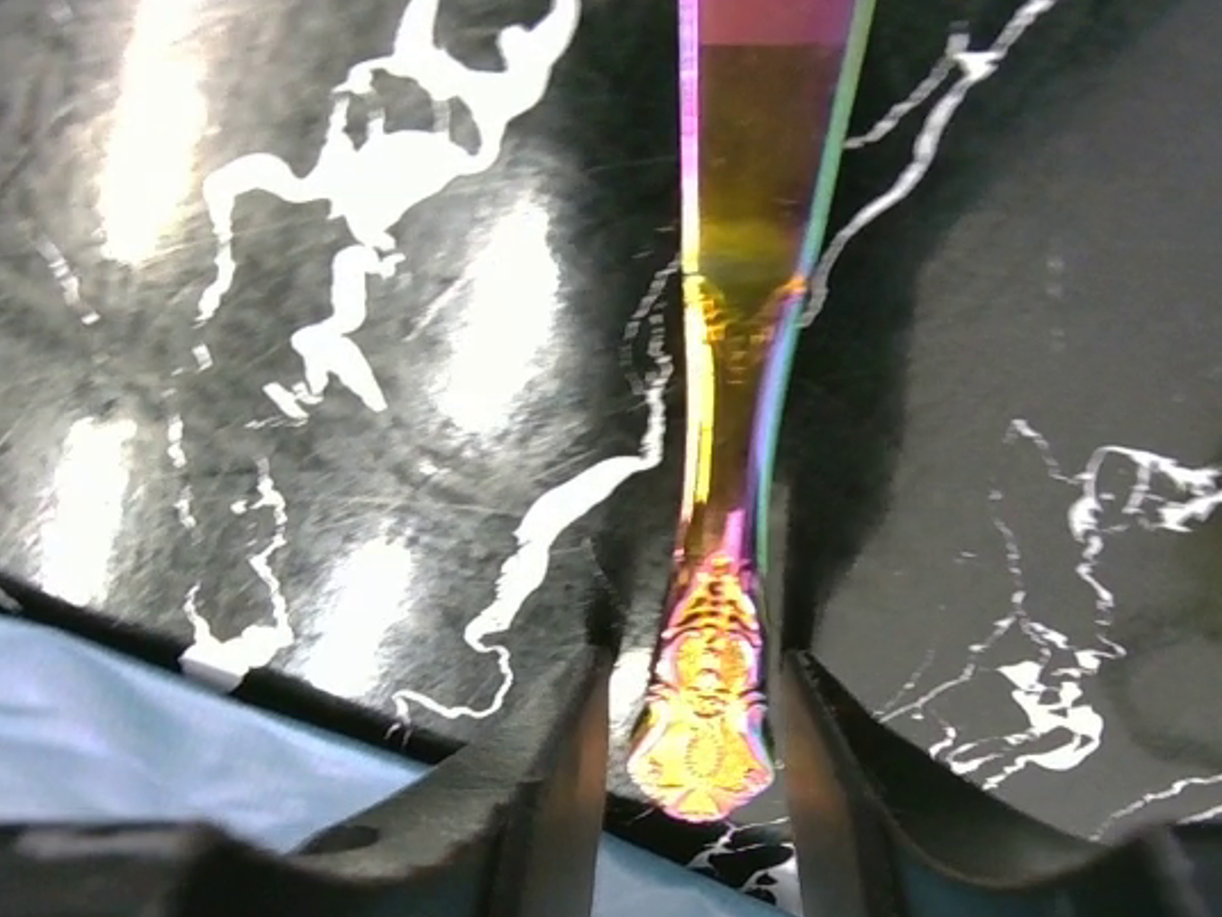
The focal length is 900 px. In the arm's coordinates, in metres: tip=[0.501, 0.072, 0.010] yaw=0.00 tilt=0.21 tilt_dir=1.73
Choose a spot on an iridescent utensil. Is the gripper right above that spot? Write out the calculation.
Iridescent utensil: pixel (767, 55)
Where the gripper would land: (691, 662)
Gap right in the image ≈ 0.009 m
Gap up in the image ≈ 0.091 m
Image right, in the arm's axes = (cos(yaw), sin(yaw)) = (cos(0.00), sin(0.00)) = (1.000, 0.000)
Image up, in the arm's axes = (-sin(yaw), cos(yaw)) = (0.000, 1.000)
Move = gap right × image right + gap up × image up = 0.009 × (1.000, 0.000) + 0.091 × (0.000, 1.000) = (0.009, 0.091) m
Goal = tip + move = (0.501, 0.072) + (0.009, 0.091) = (0.510, 0.163) m
Distance to move = √(0.009² + 0.091²) = 0.091 m
Lined up (within 0.02 m)? 0.091 ≥ 0.02, so no
